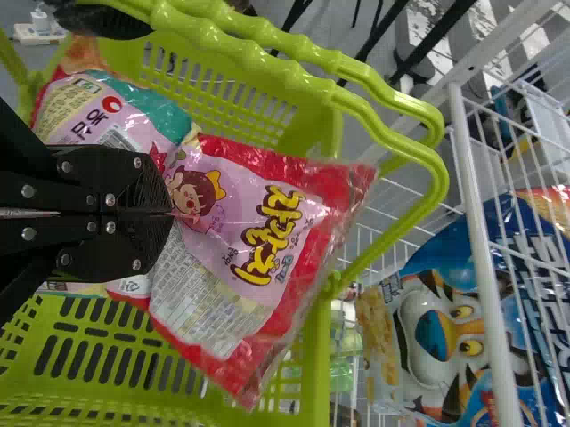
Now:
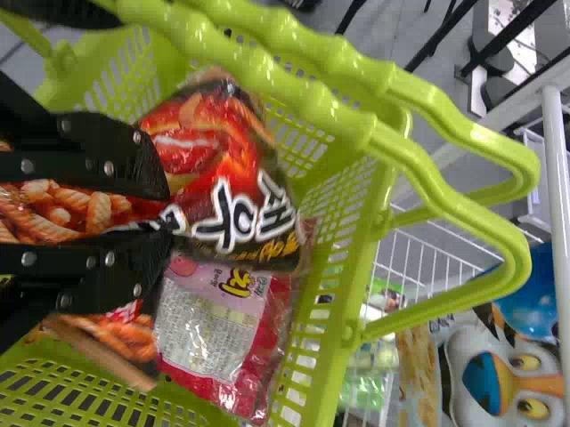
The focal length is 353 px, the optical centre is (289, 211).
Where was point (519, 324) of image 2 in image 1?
[455, 282]
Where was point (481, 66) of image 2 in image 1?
[407, 74]
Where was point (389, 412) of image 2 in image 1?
[358, 392]
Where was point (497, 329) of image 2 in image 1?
[438, 289]
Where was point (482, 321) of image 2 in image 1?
[426, 285]
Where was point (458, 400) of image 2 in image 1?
[413, 355]
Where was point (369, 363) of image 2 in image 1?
[335, 349]
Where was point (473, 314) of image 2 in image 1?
[418, 281]
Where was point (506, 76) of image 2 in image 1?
[429, 83]
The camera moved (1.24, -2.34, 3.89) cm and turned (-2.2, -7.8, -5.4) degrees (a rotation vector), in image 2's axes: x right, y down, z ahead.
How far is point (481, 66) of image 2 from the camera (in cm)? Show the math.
In image 1: (407, 74)
Lens distortion: small
With the camera's turn undone = (407, 74) rotated by (2.2, 7.8, 5.4) degrees = (480, 64)
Parallax in y = 64 - 66 = -2 px, too small to triangulate
Depth by eye: about 206.5 cm
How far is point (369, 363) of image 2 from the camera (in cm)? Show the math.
In image 1: (335, 349)
Lens distortion: small
With the camera's turn undone = (335, 349) rotated by (2.2, 7.8, 5.4) degrees = (371, 343)
Parallax in y = 343 - 363 = -20 px
Pixels from centre = 343 - 211 = 132 px
Depth = (focal length * move down - pixels from centre * move ahead) / parallax = (353 * (-2.34) - 132 * 3.89) / (-20) = (-826.02 - 513.48) / (-20) = -1339.5 / (-20) = 67.0 cm
